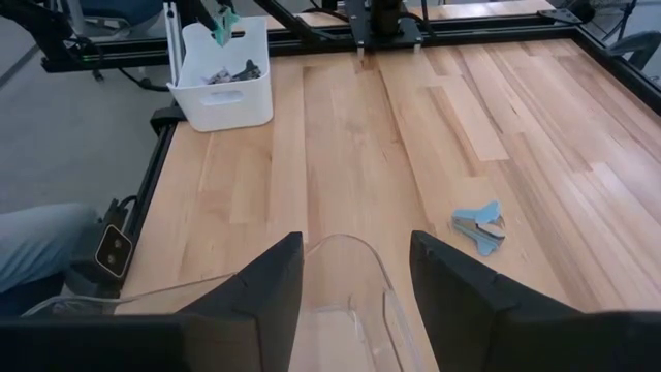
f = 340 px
Check whether the teal staple remover at (473, 221) sits less than 140 mm away from the jaw tips.
=> no
